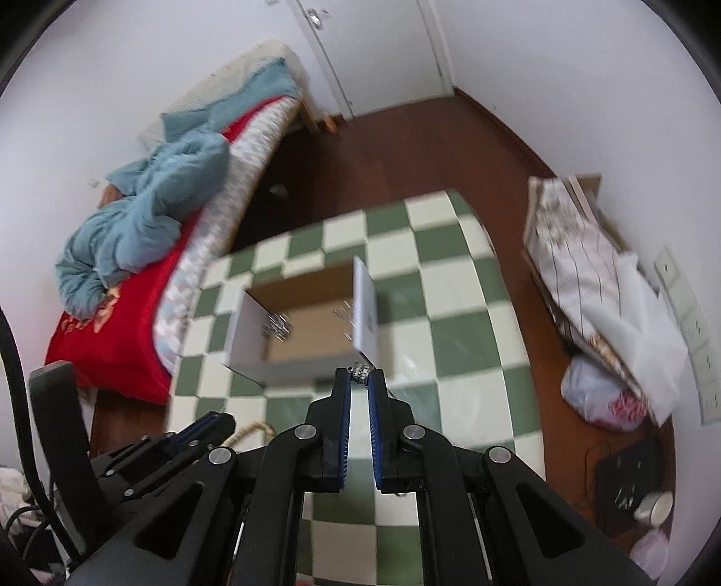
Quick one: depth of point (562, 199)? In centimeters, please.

52.6 cm

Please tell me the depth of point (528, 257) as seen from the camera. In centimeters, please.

68.4 cm

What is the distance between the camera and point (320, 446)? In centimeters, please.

7.6 cm

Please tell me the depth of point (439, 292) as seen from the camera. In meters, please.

0.349 m

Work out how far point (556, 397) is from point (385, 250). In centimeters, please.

60.4 cm

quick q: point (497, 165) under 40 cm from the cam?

No

